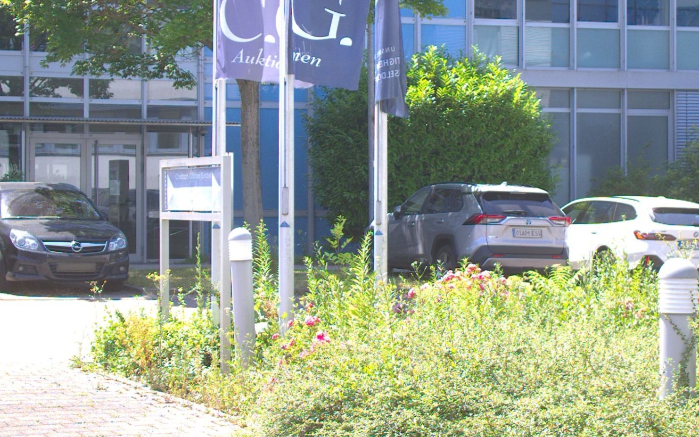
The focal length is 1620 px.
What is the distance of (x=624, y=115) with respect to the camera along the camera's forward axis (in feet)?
118

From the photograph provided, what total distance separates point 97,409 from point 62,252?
34.8 ft

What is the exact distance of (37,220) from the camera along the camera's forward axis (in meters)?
21.4

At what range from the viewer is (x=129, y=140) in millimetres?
32322

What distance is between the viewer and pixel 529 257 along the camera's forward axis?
23.9 meters

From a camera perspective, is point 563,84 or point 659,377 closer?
point 659,377

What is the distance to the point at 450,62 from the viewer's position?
1201 inches

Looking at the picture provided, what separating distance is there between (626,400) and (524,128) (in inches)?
957

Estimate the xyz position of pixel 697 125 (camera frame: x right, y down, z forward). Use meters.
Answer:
(7.75, -2.05, 36.15)

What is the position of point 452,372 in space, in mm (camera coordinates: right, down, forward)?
(515, 764, 8097)

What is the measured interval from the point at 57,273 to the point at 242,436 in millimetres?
11826

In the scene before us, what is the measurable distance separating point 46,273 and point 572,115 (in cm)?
1736

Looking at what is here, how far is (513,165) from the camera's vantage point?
3039 cm

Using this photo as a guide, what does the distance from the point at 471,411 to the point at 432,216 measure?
18291 millimetres

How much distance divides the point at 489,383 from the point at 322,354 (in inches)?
73.8

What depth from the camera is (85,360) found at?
13604 mm

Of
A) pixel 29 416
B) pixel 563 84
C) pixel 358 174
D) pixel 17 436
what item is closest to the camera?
pixel 17 436

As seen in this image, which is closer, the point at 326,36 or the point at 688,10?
the point at 326,36

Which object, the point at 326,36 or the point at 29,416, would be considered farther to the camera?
the point at 326,36

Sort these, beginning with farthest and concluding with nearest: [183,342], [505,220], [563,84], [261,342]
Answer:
1. [563,84]
2. [505,220]
3. [183,342]
4. [261,342]

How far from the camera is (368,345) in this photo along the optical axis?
924 centimetres

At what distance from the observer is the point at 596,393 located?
7.10 meters

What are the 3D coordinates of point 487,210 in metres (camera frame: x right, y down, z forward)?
(2.05, -0.13, 24.14)
